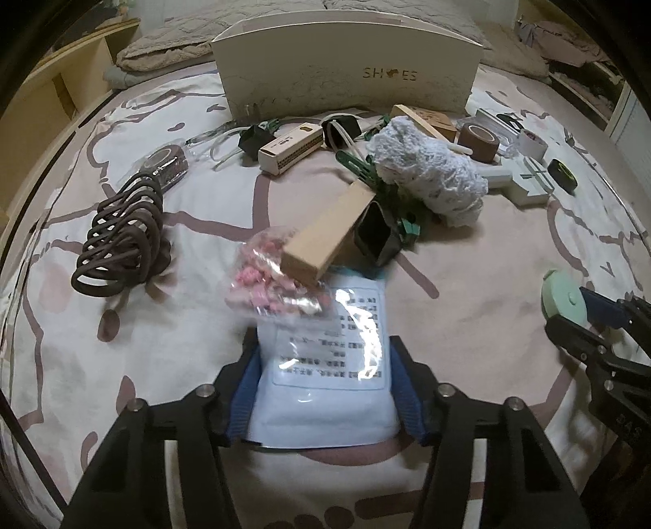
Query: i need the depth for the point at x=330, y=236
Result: about 9.8 centimeters
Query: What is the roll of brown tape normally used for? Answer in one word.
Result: Sticking
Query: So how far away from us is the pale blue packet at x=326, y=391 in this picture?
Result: about 8.1 centimeters
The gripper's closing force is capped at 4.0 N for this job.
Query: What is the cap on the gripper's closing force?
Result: 4.0 N
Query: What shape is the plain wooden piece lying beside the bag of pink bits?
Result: A long rectangular block
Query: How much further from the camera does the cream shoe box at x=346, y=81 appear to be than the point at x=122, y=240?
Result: about 8.4 centimeters
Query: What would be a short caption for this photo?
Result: Gripper over clutter on a bed
